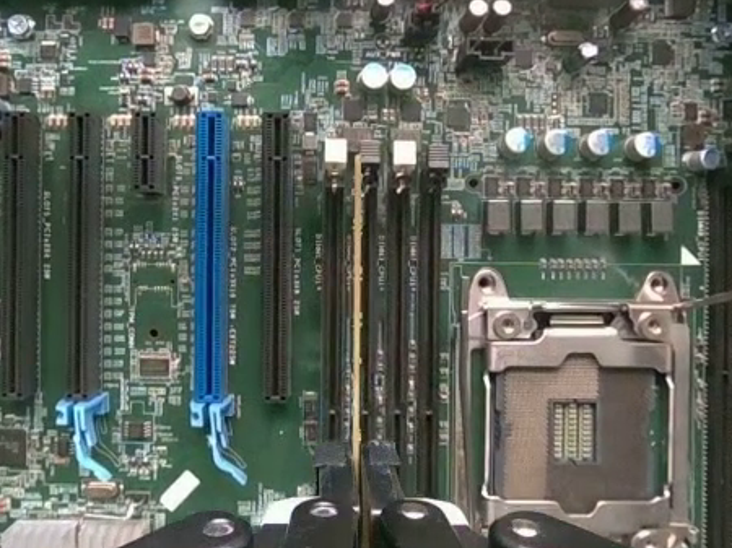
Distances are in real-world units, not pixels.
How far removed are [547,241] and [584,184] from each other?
0.022 meters

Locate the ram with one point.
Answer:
[358,316]

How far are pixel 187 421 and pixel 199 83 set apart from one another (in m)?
0.110

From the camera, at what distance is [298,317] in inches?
8.17

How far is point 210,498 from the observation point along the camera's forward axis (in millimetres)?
208

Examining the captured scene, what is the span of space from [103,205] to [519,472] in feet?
0.522

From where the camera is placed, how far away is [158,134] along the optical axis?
19.5 centimetres

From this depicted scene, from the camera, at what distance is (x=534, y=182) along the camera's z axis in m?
0.211

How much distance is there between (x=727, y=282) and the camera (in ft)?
0.707

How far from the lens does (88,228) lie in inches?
7.76

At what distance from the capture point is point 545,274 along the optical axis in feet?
0.696

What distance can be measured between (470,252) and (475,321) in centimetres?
2.2

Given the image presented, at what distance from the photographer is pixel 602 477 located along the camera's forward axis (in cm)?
21.3

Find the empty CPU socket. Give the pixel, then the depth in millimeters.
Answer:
[578, 412], 214 millimeters

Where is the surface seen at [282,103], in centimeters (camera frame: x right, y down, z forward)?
(-2.7, -5.5, 20.4)

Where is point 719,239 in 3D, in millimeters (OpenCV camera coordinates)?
(114, -11, 214)
